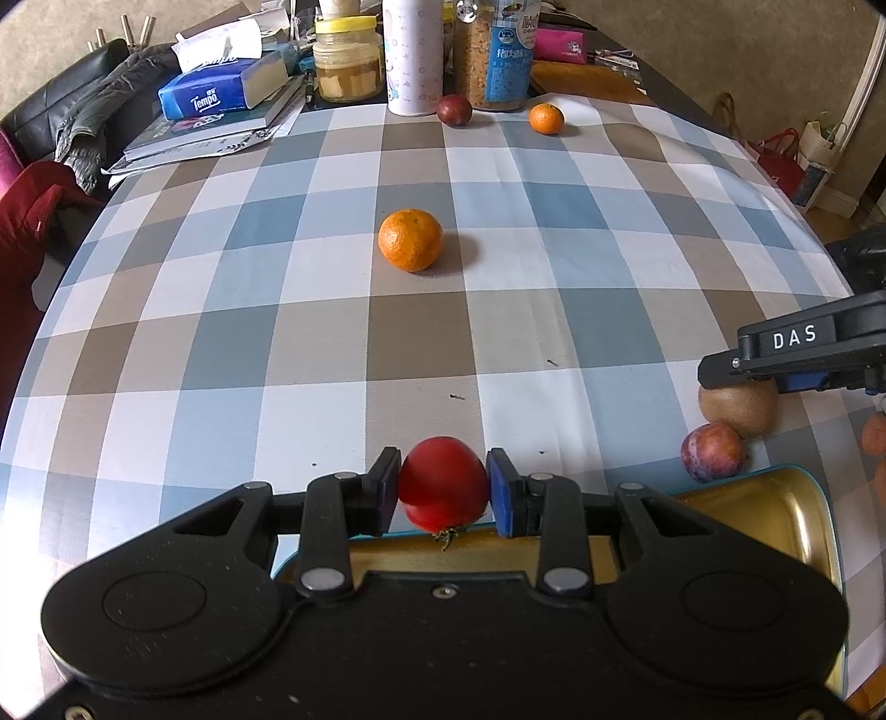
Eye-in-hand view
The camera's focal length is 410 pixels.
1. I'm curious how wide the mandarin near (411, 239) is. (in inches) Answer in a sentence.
Edge to edge, the mandarin near (411, 239) spans 1.7 inches.
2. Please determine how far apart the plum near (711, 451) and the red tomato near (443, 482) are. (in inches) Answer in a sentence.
Measured point to point, the plum near (711, 451) and the red tomato near (443, 482) are 5.9 inches apart.
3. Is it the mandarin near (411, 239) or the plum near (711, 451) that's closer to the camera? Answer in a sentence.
Of the two, the mandarin near (411, 239) and the plum near (711, 451), the one nearest the camera is the plum.
